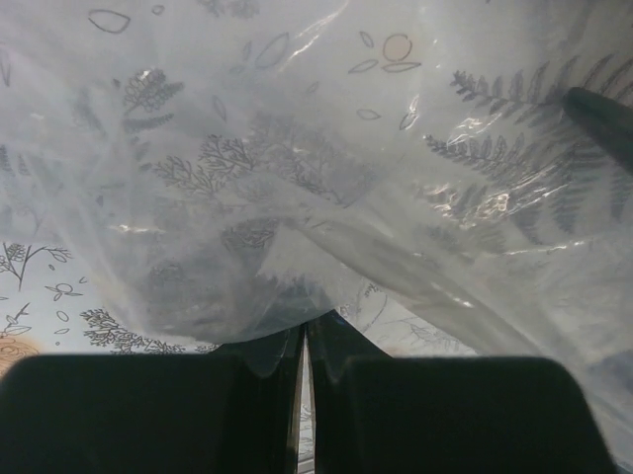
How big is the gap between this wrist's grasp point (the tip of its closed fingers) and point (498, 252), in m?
0.082

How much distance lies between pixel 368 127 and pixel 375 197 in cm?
2.7

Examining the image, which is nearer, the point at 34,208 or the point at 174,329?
the point at 34,208

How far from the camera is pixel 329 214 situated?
139 millimetres

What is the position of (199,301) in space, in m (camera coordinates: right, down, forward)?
(-0.046, 0.026, 0.164)

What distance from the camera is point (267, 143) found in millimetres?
116

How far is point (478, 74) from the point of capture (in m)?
0.107

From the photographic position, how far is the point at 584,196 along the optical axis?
0.142 m

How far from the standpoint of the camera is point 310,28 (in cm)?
9.5

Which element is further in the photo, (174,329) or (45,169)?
(174,329)

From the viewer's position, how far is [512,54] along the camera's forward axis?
10.4 cm

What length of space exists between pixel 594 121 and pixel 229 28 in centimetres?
9.7

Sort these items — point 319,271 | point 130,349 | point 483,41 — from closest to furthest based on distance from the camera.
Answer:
point 483,41 < point 319,271 < point 130,349

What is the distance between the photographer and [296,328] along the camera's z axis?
0.096 m

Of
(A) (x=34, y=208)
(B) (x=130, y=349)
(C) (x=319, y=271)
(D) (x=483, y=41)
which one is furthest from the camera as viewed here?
(B) (x=130, y=349)

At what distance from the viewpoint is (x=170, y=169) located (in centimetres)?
11.9

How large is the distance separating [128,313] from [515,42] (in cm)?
17.0

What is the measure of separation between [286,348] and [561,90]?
10.7 centimetres

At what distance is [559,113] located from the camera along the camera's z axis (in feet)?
0.383

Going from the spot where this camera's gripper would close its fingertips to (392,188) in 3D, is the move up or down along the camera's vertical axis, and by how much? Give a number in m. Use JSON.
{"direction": "up", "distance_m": 0.036}

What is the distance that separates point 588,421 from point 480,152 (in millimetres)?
109

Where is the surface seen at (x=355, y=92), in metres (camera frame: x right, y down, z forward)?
(0.013, -0.041, 0.107)

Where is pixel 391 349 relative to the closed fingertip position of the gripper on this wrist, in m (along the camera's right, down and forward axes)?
(0.045, 0.040, 0.056)

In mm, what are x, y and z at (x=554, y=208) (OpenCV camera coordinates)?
(93, -12, 145)

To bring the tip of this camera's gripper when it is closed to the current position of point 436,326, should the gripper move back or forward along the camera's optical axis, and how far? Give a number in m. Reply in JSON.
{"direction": "forward", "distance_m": 0.045}

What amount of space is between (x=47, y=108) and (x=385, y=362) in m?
0.114
